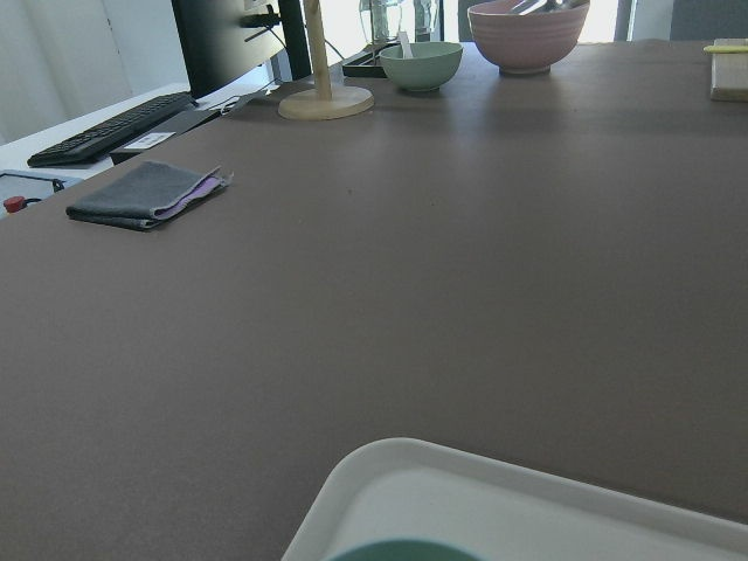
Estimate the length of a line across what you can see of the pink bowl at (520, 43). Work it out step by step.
Physical size ≈ 16.2 cm
Edges: (473, 36), (577, 36)
Size in the image = 577 - 473 = 104 px
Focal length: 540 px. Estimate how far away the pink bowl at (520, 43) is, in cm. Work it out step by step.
Depth = focal length · physical size / size in the image = 540 · 16.2 / 104 = 84.1 cm
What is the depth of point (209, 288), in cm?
42.2
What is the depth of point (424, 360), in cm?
32.8
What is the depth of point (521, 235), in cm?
44.7
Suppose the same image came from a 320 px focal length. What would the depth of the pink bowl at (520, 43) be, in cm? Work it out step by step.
Depth = focal length · physical size / size in the image = 320 · 16.2 / 104 = 49.8 cm
